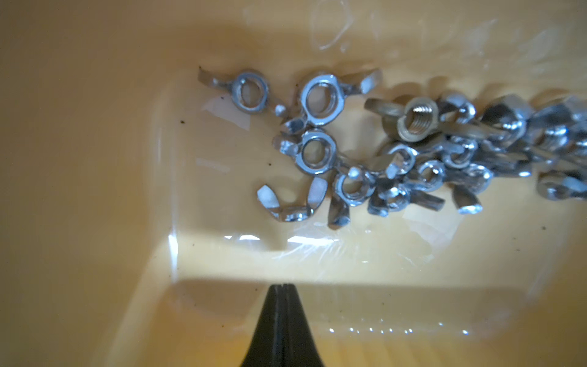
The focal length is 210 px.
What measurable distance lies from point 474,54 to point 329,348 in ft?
0.518

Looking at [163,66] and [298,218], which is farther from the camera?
[298,218]

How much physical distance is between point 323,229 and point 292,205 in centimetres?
2.1

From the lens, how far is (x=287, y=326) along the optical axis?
68 millimetres

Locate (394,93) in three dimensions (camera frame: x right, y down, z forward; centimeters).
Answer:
(4.6, -3.3, 8.6)

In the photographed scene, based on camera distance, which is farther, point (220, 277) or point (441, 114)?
point (220, 277)

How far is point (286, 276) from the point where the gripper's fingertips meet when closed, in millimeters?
19

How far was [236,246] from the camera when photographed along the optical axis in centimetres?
10.8

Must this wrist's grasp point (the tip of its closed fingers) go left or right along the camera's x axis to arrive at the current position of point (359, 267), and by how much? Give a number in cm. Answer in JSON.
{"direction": "right", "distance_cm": 4.2}

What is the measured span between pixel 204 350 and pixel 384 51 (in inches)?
6.54

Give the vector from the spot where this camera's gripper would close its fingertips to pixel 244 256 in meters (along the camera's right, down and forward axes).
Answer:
(-0.022, -0.011, 0.015)

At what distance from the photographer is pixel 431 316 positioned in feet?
0.421

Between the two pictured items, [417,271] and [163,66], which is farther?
[417,271]

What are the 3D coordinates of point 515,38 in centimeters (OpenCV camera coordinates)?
(9.3, -5.2, 8.2)

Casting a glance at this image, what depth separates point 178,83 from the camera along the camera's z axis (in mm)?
81

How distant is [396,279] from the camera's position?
11.8cm

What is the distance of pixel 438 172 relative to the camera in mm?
96

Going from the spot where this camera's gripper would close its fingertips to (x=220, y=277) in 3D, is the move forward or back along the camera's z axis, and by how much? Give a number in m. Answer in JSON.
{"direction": "forward", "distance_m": 0.018}

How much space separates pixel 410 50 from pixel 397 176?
0.160 feet

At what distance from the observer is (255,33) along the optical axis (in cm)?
7.7

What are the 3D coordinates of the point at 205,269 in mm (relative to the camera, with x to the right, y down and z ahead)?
(-43, 47, 112)

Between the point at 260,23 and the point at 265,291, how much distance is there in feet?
0.396

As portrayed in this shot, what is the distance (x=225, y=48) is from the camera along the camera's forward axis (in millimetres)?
78

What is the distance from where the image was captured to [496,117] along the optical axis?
8.8 cm
